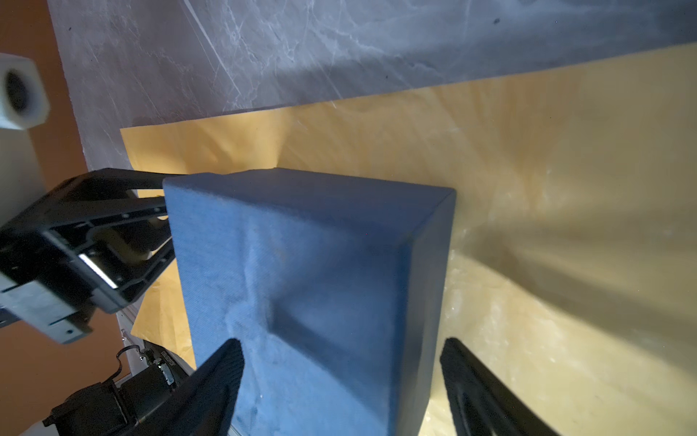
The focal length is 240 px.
Euclidean distance the point at (x=454, y=77) to the point at (x=447, y=34) (cm) = 1.7
farther from camera (the point at (x=431, y=150) vs the point at (x=556, y=146)) = point at (x=431, y=150)
distance between the point at (x=431, y=150) and the point at (x=452, y=218) (cm) = 3.3
the point at (x=581, y=287) depth estimate (cm) = 10.2
